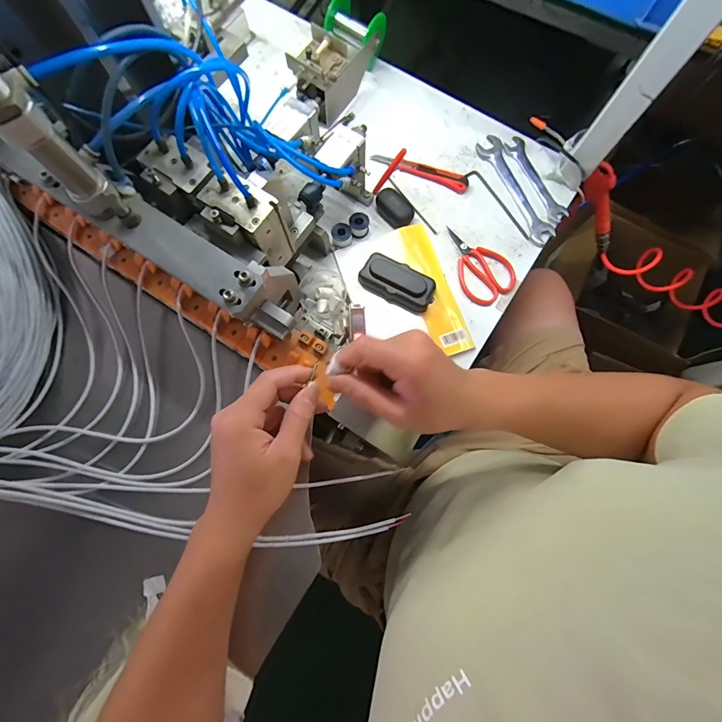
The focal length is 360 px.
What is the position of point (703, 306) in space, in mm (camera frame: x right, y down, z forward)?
(745, -119, 777)

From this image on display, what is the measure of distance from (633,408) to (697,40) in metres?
0.37

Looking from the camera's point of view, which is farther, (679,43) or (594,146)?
(594,146)

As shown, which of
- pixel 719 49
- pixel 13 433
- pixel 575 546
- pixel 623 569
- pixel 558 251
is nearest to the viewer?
pixel 623 569

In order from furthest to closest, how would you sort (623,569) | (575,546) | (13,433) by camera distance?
(13,433)
(575,546)
(623,569)

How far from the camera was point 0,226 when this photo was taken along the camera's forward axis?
1.304ft

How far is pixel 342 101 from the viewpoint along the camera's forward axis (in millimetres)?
578

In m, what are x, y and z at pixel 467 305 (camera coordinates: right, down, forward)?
(0.155, -0.080, 0.518)

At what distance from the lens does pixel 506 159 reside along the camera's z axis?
0.56 m

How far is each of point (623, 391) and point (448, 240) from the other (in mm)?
309

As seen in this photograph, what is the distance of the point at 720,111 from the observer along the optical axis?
74.9 centimetres

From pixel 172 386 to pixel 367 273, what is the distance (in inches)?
11.21

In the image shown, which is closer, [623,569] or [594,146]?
[623,569]

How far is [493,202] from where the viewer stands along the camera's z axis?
0.55 m

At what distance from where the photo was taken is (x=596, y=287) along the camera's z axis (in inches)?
41.60

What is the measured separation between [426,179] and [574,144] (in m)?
0.22

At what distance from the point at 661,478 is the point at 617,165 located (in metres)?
1.21

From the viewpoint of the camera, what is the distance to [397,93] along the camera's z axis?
588 millimetres

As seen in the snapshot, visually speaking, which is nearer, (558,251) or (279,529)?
(279,529)

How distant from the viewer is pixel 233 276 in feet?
0.99

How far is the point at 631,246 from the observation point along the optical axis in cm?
92.8

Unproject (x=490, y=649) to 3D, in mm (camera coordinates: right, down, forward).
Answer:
(74, 163, 202)

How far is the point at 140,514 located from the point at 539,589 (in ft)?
1.14
